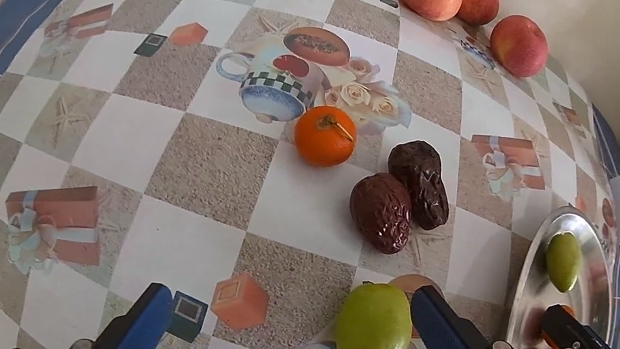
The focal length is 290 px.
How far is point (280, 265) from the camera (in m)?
0.157
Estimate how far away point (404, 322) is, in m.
0.124
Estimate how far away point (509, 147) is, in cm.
20.2
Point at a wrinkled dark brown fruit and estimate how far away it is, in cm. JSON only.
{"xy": [413, 162], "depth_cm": 15.2}
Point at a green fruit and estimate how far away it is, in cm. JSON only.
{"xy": [373, 322], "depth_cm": 12.2}
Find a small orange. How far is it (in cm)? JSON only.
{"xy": [324, 132], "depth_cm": 15.2}
